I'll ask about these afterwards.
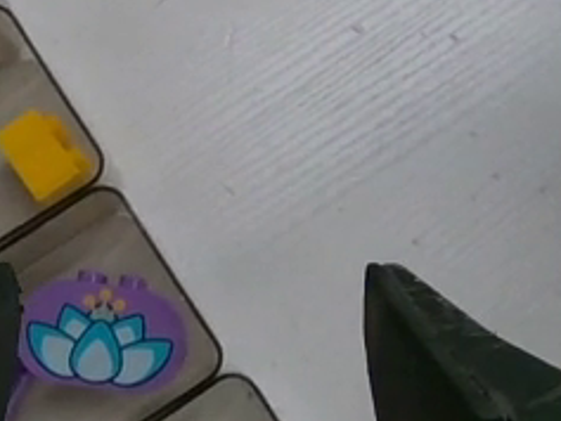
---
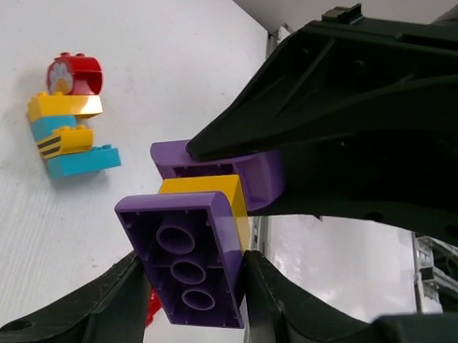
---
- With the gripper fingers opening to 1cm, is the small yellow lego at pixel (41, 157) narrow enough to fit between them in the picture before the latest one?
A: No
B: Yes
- A
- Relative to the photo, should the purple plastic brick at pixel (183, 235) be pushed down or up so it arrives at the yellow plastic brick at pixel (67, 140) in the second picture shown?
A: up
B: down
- A
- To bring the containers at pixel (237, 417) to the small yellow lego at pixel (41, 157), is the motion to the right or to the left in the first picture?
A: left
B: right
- A
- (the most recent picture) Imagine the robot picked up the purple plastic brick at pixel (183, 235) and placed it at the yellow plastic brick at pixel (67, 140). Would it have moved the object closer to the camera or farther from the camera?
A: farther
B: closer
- A
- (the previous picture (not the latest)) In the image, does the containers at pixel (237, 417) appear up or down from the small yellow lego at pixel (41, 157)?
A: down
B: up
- A
